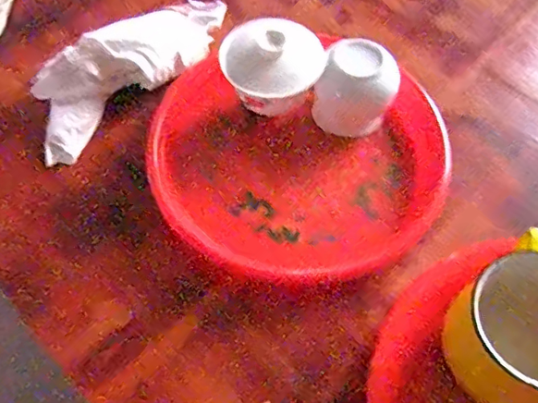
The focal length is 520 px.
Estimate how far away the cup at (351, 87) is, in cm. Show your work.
Edges: (356, 38), (356, 137)
Physical size ≈ 8.9 cm
Size in the image = 137 − 38 = 99 px
Distance from the camera = focal length × physical size / size in the image = 520 × 8.9 / 99 = 46.7 cm
